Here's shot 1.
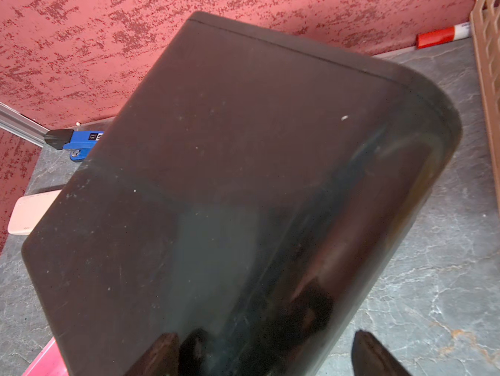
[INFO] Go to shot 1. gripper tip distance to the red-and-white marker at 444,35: 38.2 cm.
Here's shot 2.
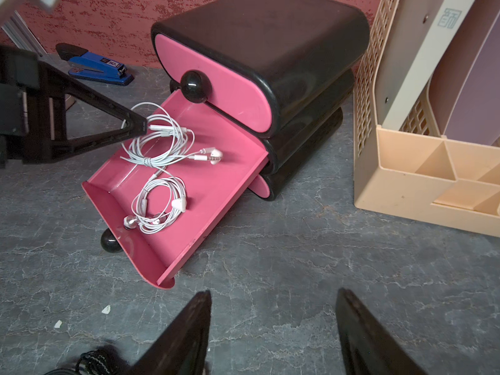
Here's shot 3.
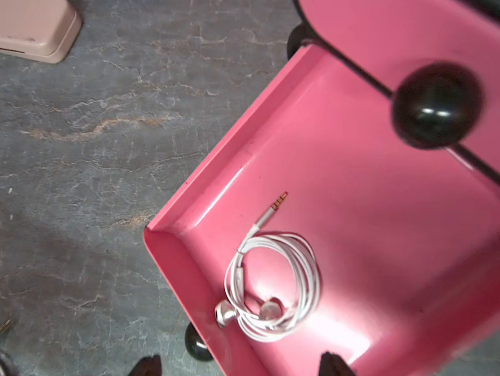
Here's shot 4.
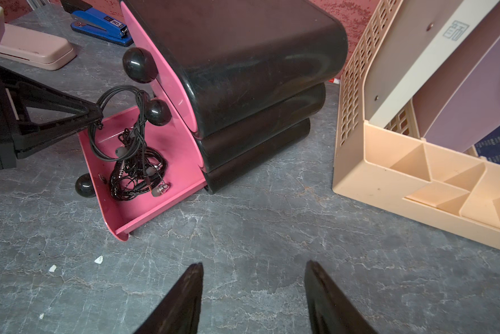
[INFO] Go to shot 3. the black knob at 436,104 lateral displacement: 7.0 cm to the right.
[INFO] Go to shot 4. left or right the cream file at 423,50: Right.
